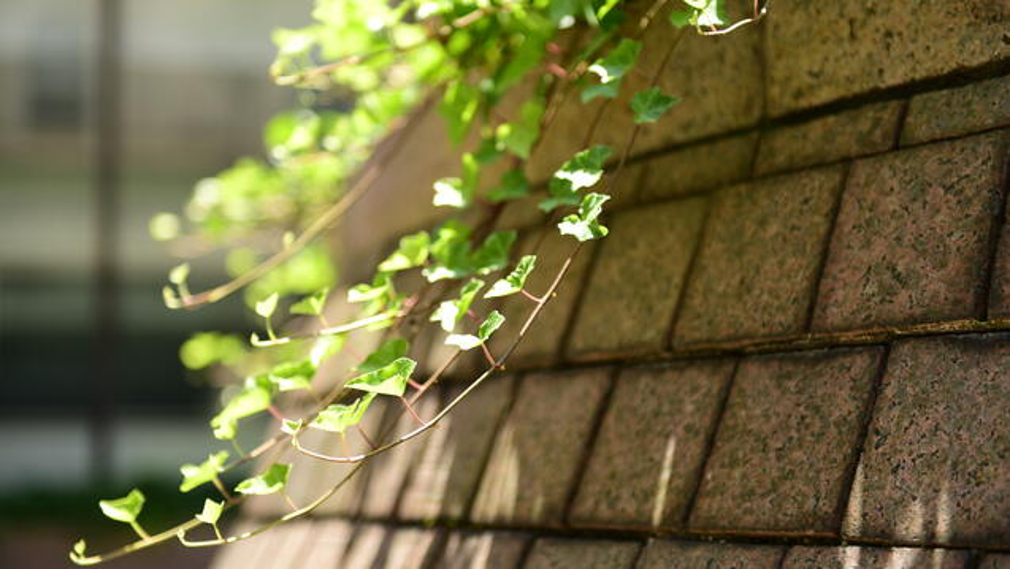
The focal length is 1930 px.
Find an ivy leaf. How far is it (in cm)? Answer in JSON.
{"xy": [386, 378], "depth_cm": 104.7}
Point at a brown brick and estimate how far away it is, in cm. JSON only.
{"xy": [787, 442], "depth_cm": 103.1}
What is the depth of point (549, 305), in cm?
130.0
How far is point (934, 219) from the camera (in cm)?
100.4
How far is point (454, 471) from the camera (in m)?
1.31
